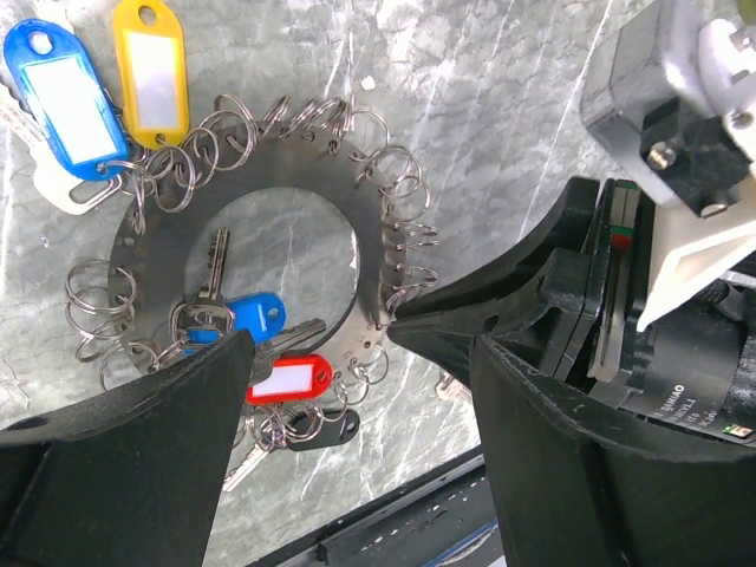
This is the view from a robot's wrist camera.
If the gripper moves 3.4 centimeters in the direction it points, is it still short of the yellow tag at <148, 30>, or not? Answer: yes
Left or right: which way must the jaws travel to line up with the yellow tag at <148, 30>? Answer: left
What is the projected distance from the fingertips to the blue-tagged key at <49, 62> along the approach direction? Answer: 6 centimeters
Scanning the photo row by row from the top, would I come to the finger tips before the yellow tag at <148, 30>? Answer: no
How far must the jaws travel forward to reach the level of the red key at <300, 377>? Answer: 3 centimeters
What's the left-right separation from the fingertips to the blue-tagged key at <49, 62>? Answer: 10 centimeters to the left
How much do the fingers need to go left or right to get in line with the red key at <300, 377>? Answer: 3 centimeters to the left
